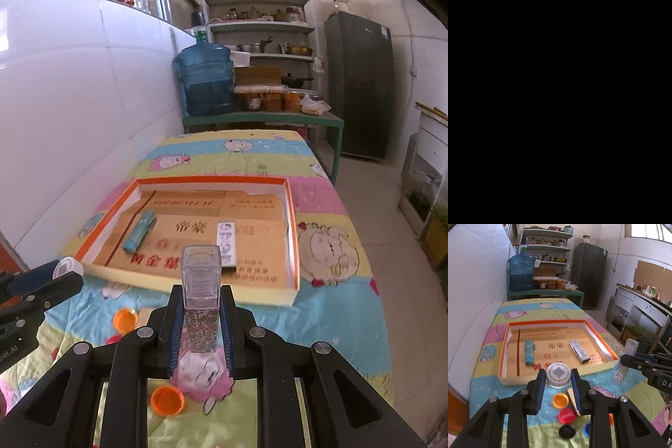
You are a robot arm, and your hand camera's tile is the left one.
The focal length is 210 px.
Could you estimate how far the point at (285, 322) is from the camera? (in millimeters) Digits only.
201
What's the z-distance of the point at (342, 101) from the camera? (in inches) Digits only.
57.2
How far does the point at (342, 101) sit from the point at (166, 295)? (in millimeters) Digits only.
2049
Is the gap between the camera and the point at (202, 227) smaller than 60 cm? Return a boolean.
True
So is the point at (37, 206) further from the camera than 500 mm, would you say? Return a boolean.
False
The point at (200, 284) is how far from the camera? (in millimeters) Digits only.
107
